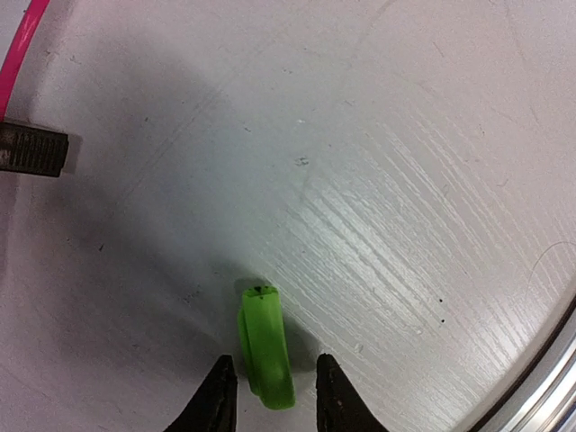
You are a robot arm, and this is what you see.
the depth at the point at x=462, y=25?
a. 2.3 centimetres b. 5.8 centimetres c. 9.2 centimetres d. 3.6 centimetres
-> c. 9.2 centimetres
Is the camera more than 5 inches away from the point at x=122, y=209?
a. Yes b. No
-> b. No
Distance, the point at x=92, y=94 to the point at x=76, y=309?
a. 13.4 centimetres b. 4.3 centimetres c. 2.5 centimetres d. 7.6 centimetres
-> d. 7.6 centimetres
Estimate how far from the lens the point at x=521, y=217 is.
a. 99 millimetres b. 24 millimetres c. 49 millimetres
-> a. 99 millimetres
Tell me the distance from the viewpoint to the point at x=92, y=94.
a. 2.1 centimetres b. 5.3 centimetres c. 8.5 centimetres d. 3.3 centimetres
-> c. 8.5 centimetres
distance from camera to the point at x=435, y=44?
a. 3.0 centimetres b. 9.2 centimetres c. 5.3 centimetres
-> b. 9.2 centimetres
